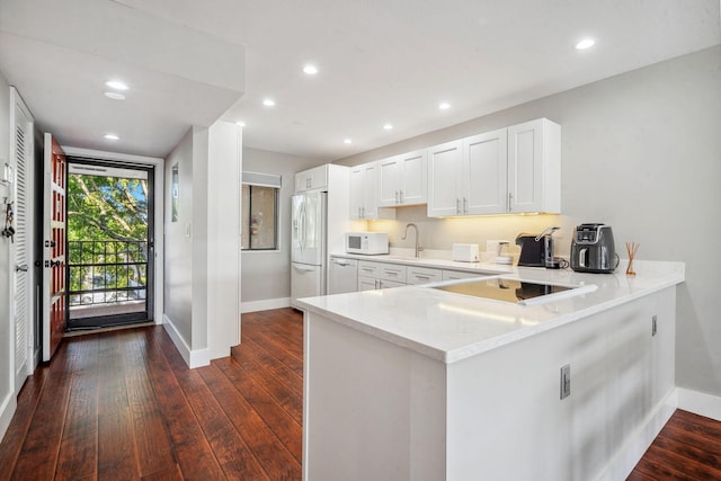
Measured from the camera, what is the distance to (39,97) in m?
2.46

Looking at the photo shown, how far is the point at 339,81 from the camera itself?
2896mm

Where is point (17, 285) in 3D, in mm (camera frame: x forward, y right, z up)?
(2551, -2463, -324)

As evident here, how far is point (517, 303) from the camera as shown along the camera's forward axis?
4.54 ft

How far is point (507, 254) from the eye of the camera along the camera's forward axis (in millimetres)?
3484

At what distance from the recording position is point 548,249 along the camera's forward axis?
297cm

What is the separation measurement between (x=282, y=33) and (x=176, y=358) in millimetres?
2913

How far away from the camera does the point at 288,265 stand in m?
5.55

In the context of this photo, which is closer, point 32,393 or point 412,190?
point 32,393

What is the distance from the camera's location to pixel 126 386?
2.71 metres

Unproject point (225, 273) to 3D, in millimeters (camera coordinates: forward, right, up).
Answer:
(3438, -1303, -316)

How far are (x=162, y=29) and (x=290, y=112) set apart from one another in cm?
162

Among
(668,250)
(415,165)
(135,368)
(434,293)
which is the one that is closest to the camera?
(434,293)

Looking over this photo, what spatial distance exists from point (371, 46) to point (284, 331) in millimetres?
3150

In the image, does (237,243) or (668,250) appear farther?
(237,243)

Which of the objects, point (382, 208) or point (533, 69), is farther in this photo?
point (382, 208)

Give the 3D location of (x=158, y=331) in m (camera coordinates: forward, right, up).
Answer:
(4.19, -2.39, -1.08)

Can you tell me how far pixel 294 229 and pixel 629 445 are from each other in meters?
4.35

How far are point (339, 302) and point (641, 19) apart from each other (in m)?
2.37

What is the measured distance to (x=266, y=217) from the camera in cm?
545

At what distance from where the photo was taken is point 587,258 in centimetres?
257

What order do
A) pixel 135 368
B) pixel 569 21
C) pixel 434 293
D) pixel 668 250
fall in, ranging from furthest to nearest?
pixel 135 368, pixel 668 250, pixel 569 21, pixel 434 293

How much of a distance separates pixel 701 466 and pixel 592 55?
2.53 metres
